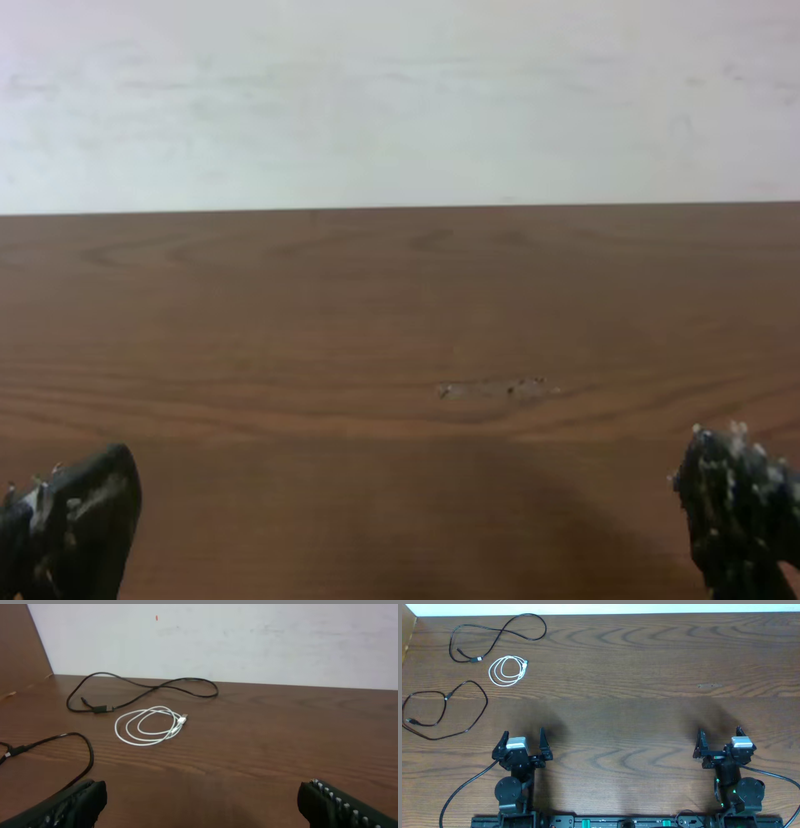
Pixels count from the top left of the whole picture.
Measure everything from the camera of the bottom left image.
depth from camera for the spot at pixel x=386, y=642 I'd estimate 50.4 cm.
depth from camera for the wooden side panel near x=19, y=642 I'd estimate 55.8 cm.
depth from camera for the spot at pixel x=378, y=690 I'd estimate 56.0 cm.
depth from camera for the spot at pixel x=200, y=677 I'd estimate 61.2 cm.
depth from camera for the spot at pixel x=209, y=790 I'd estimate 29.3 cm.
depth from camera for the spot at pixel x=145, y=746 I'd estimate 37.3 cm.
